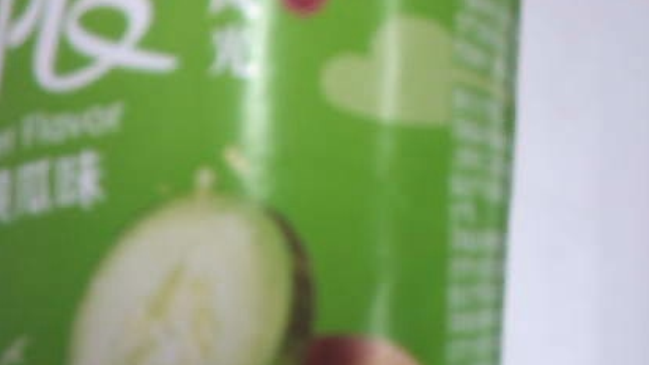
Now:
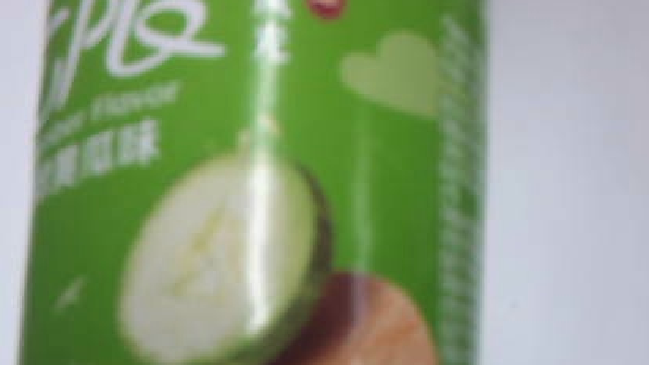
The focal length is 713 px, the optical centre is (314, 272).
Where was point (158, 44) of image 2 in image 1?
moved
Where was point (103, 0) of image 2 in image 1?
moved
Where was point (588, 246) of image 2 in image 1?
hidden
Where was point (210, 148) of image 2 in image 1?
moved
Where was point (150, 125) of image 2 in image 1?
moved
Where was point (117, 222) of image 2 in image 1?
moved
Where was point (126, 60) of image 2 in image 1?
moved
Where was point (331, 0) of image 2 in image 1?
moved
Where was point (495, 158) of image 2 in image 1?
hidden
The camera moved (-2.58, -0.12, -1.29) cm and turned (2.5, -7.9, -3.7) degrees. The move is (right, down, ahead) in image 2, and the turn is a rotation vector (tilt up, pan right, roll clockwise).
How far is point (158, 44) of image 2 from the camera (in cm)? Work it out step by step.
Same point in image 1: it moved, so can't triangulate
Depth ≈ 7.5 cm
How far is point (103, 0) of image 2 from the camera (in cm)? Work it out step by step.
Same point in image 1: it moved, so can't triangulate
Depth ≈ 7.9 cm
